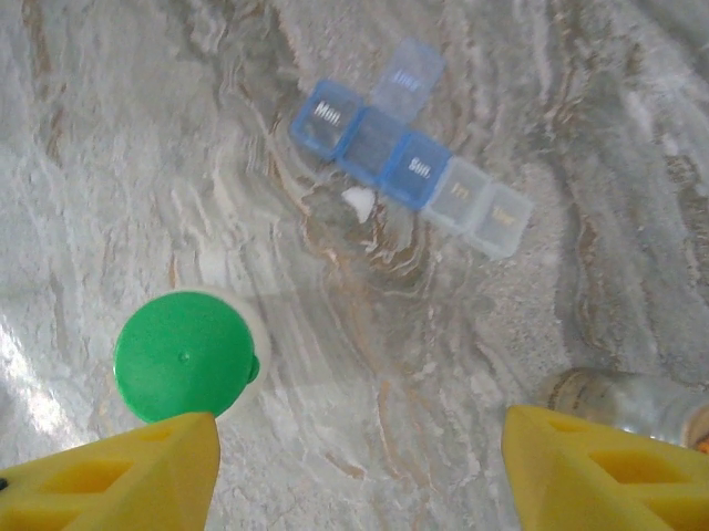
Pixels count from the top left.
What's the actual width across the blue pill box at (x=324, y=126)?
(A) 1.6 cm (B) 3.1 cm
B
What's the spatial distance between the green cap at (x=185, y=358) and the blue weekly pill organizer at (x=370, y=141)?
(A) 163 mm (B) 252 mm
A
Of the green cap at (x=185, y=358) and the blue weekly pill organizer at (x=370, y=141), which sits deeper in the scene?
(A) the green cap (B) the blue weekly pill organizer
B
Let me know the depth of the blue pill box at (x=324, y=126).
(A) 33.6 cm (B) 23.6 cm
B
